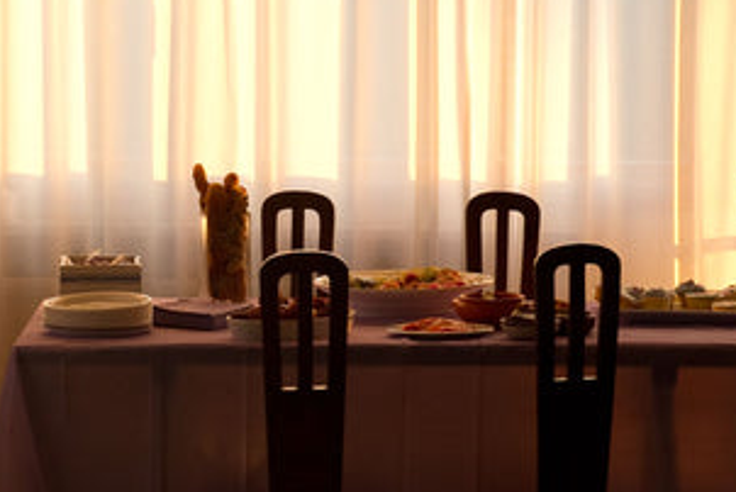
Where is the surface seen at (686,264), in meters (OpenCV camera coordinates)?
(0.81, 0.05, 4.80)

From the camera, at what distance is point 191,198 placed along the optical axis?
190 inches

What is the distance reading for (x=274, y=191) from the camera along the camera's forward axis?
4824 millimetres

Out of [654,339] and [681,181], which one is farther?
[681,181]

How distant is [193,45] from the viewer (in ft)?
15.7

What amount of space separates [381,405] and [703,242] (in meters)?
1.45

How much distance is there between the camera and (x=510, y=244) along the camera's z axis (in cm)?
491

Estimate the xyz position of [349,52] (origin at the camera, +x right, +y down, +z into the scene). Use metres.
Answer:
(-0.05, -0.49, 4.77)

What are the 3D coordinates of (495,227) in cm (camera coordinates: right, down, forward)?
(32, -5, 476)

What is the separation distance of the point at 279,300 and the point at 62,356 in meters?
0.48

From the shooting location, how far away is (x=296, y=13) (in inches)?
189

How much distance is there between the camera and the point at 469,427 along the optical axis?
3675 millimetres

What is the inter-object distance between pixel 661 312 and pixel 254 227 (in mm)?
1420

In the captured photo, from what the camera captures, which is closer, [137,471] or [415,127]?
[137,471]

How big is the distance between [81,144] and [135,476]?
1.39 m

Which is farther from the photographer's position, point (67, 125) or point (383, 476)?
point (67, 125)

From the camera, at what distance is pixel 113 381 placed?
3675 mm

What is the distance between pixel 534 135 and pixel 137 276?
121 cm

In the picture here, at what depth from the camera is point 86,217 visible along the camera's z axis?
4845mm

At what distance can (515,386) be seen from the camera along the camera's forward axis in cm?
367

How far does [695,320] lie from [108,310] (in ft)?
3.97
